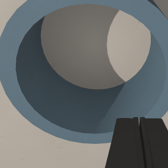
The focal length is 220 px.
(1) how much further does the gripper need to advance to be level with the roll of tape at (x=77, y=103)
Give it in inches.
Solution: Approx. 2.2 in.
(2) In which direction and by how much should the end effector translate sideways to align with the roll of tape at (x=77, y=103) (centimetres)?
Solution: 3.5 cm left, more or less.
